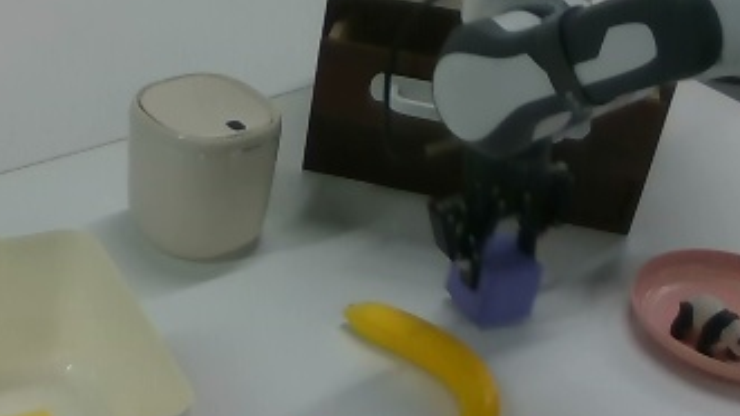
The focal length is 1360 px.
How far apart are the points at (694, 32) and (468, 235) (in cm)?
43.9
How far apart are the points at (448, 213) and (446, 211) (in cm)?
0.3
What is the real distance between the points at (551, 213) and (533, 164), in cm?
11.0
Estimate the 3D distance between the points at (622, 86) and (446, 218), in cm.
32.7
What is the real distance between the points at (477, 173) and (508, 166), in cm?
3.0
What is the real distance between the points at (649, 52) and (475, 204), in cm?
35.8
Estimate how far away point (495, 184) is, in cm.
115.0
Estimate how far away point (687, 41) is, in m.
0.81
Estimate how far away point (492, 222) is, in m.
1.19
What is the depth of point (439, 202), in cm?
118.0
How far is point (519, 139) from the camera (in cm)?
96.7
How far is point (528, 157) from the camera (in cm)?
113.3
